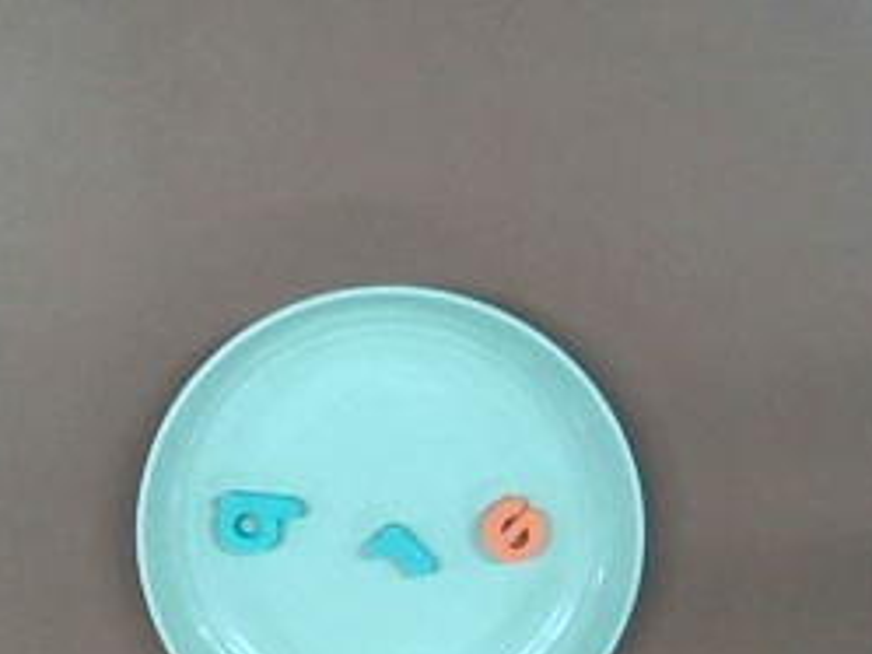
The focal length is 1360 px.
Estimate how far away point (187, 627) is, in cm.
54.9
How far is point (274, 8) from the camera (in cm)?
53.2
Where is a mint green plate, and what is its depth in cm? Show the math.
Position in the image: (411, 407)
Edge pixels: (138, 533), (642, 533)
Size in the image = 642 − 138 = 504 px
Real size ≈ 19.9 cm
Distance from the camera = focal length × real size ÷ size in the image = 1360 × 19.9 ÷ 504 = 53.7 cm
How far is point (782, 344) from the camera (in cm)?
54.6
